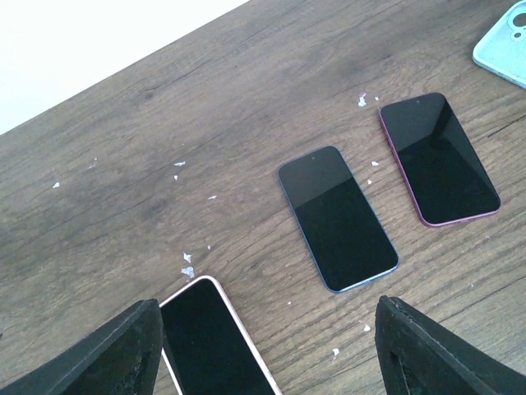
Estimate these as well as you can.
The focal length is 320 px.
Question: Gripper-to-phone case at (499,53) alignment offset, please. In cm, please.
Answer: right 26.3, then up 7.1

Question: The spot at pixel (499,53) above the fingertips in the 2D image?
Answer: yes

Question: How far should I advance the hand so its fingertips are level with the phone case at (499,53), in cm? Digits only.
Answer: 32.6

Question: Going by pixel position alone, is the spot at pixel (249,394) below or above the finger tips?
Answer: below

